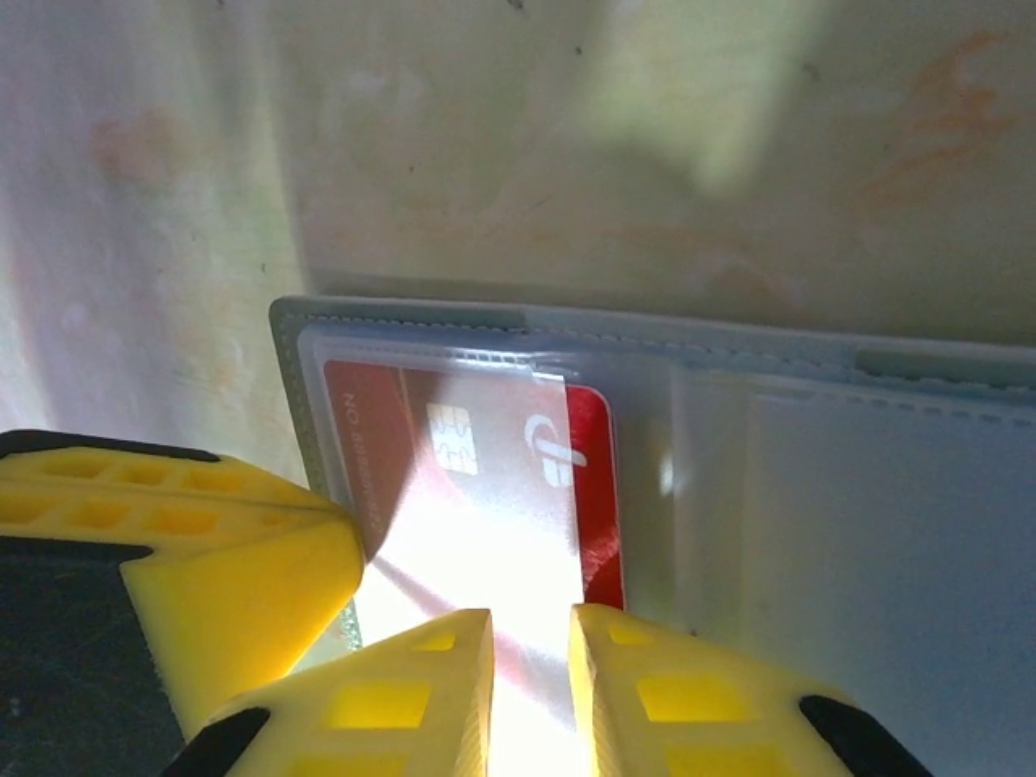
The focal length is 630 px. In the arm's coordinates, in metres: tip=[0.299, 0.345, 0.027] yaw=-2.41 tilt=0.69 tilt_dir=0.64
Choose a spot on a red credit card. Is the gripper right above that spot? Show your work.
Red credit card: at (405, 437)
Spot straight below the gripper: (559, 613)
Error right in the image ≈ -0.029 m
Error up in the image ≈ 0.023 m
Image right, in the arm's axes = (cos(yaw), sin(yaw)) = (cos(-2.41), sin(-2.41)) = (-0.744, -0.668)
Image up, in the arm's axes = (-sin(yaw), cos(yaw)) = (0.668, -0.744)
Move = error right × image right + error up × image up = -0.029 × (-0.744, -0.668) + 0.023 × (0.668, -0.744) = (0.037, 0.002) m
New position = tip + move = (0.299, 0.345) + (0.037, 0.002) = (0.336, 0.347) m
Distance to move = √(0.037² + 0.002²) = 0.037 m
Lined up (within 0.02 m)? 0.037 ≥ 0.02, so no
